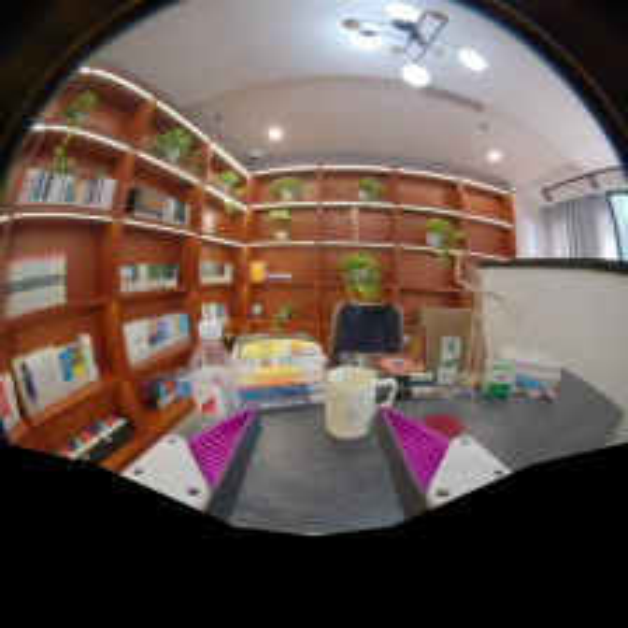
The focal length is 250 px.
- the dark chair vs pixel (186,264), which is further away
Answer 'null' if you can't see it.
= pixel (186,264)
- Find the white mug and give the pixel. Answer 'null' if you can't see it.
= (349,402)
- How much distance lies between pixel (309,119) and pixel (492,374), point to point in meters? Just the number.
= 2.28
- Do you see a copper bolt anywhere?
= No
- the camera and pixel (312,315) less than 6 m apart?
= Yes
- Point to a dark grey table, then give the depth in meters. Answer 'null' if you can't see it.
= (315,478), 0.29 m
